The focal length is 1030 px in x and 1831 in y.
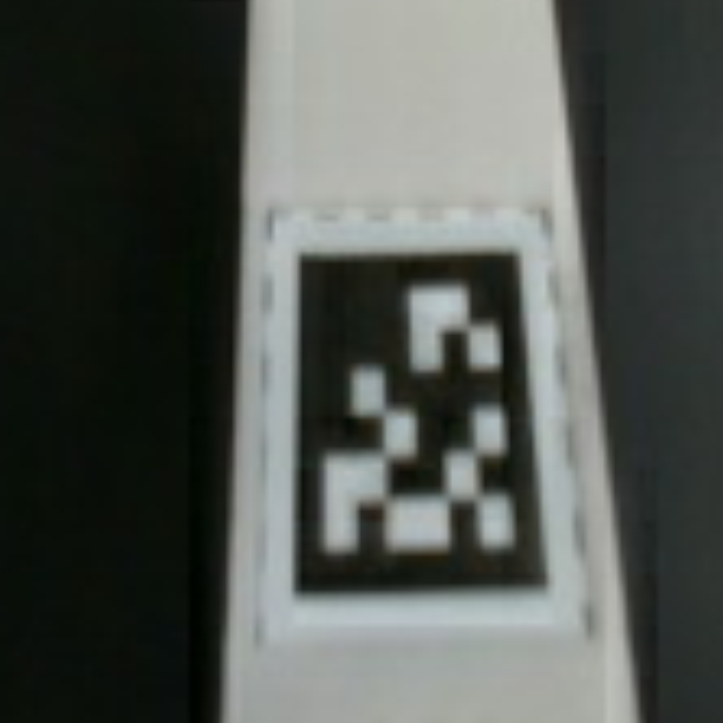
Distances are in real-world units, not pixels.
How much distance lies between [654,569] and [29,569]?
0.101 metres

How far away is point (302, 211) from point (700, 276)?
0.109 meters

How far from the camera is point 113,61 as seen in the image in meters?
0.175

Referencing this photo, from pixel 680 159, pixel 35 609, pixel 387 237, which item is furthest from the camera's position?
pixel 680 159

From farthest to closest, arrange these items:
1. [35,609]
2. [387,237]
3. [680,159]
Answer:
[680,159]
[35,609]
[387,237]

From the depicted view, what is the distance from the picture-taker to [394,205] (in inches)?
3.59

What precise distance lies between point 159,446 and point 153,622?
0.016m

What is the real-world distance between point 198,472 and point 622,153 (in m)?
0.080

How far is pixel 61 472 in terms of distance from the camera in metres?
0.164

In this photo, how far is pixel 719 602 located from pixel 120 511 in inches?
3.88

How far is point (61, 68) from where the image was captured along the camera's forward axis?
6.83 inches

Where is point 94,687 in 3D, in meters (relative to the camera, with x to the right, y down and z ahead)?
(-0.041, 0.028, 0.160)

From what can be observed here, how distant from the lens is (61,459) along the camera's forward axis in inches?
6.46

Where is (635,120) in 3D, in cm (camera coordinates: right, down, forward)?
(4.8, -2.4, 18.3)

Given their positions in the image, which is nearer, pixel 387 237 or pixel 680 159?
pixel 387 237

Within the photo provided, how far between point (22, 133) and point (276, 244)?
0.096 m

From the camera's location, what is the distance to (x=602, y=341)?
17.6 centimetres

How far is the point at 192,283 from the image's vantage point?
0.560 feet

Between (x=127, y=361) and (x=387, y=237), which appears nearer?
(x=387, y=237)

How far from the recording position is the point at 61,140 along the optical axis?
17.2cm

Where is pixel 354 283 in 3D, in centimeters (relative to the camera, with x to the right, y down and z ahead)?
(-0.1, -0.4, 8.8)

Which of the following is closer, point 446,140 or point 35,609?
point 446,140

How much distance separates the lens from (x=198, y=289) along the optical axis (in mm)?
171
